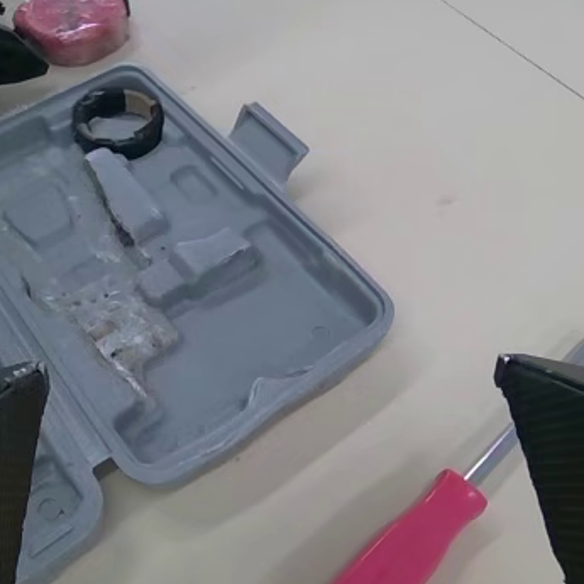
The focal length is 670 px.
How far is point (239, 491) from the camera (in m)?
0.234
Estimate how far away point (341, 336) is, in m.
0.258
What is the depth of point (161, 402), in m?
0.246
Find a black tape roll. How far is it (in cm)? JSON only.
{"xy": [105, 104], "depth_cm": 33.2}
